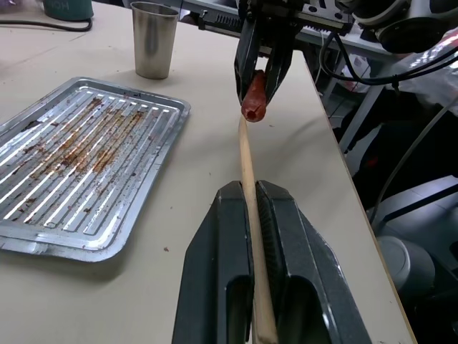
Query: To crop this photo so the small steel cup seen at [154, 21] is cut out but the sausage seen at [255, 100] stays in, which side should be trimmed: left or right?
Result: left
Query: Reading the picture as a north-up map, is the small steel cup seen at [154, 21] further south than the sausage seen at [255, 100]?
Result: no
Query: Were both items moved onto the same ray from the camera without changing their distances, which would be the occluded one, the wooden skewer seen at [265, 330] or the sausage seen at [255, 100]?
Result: the sausage
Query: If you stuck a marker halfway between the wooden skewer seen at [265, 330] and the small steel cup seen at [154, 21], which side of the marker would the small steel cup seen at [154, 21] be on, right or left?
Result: left
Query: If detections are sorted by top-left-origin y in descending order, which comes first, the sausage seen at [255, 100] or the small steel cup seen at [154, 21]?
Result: the sausage
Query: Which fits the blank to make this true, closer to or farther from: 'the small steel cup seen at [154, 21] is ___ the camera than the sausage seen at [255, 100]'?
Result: farther from
